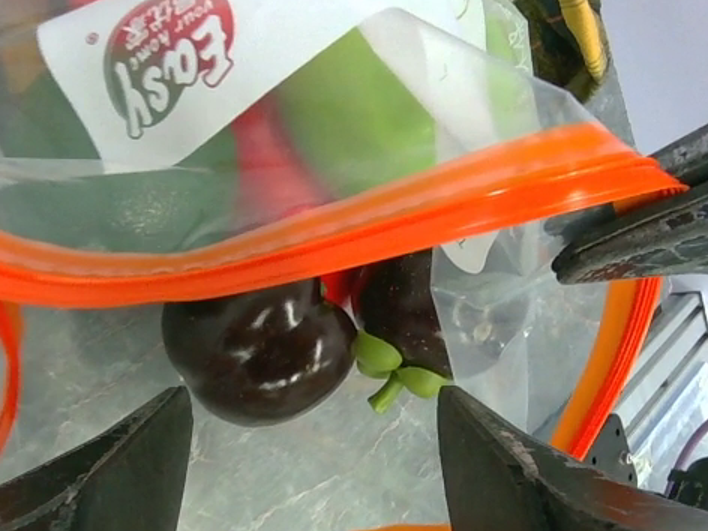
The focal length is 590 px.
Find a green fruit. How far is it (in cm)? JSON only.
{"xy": [353, 122], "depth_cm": 9.0}
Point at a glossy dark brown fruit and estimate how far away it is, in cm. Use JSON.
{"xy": [260, 356], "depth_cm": 18.1}
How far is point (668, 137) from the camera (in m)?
0.515
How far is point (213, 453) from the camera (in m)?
0.255
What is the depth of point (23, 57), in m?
0.105
